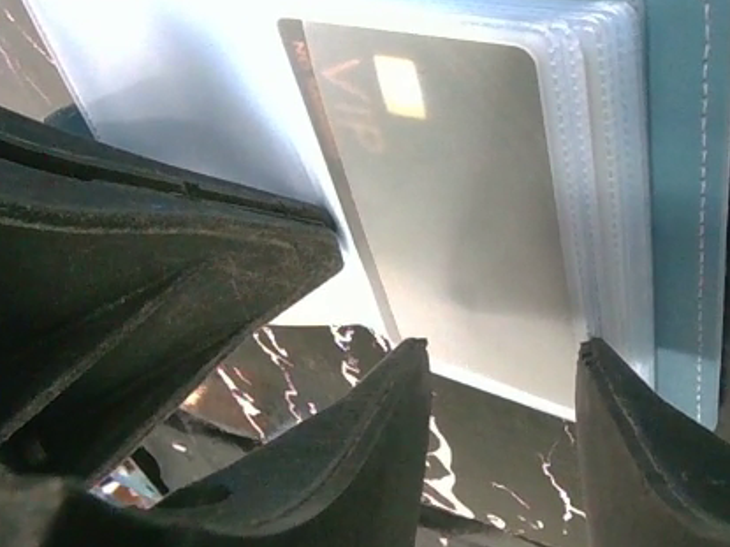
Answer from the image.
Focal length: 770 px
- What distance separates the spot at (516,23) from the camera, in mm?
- 106 millimeters, roughly.
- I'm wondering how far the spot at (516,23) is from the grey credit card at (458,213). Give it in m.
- approx 0.044 meters
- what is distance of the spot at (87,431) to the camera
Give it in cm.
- The camera is 16.3 centimeters from the spot at (87,431).
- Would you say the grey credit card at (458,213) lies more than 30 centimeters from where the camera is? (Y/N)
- N
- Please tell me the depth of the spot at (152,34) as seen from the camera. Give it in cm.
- Roughly 16.4 centimeters from the viewpoint.
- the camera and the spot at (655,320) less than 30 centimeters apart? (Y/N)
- Y
